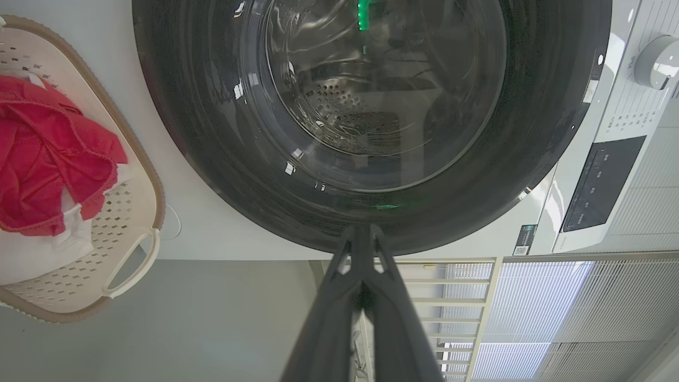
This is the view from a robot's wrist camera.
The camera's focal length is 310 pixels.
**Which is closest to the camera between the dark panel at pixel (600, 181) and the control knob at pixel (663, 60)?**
the control knob

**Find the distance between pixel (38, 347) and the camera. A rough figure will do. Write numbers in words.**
four hundred twelve millimetres

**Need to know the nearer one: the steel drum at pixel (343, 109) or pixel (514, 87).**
pixel (514, 87)

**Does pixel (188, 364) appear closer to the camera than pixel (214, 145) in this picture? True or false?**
false

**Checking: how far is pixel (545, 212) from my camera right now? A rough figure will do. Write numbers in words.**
four hundred sixteen millimetres

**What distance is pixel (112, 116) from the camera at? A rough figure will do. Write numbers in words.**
three hundred ninety-six millimetres

